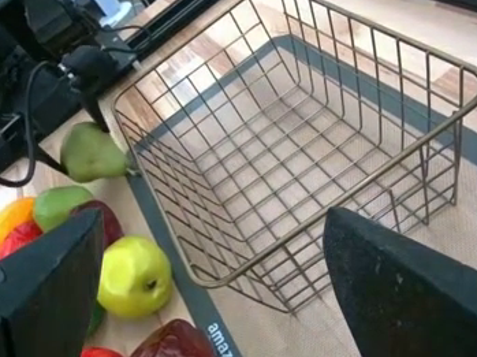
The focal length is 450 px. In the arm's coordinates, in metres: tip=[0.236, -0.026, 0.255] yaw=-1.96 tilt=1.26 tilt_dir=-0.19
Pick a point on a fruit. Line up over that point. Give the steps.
Fruit: at (134, 293)
Where the gripper would land: below the picture
Error right in the picture ≈ -0.186 m
Error up in the picture ≈ 0.150 m
Picture right, in the arm's axes = (cos(yaw), sin(yaw)) = (cos(-1.96), sin(-1.96)) = (-0.379, -0.925)
Picture up, in the arm's axes = (-sin(yaw), cos(yaw)) = (0.925, -0.379)
Move = error right * picture right + error up * picture up = -0.186 * (-0.379, -0.925) + 0.150 * (0.925, -0.379) = (0.209, 0.115) m
Goal = tip + move = (0.236, -0.026) + (0.209, 0.115) = (0.445, 0.089) m
Length of the move = sqrt(0.209^2 + 0.115^2) = 0.239 m
Already lined up (within 0.02 m)? 0.239 >= 0.02, so no
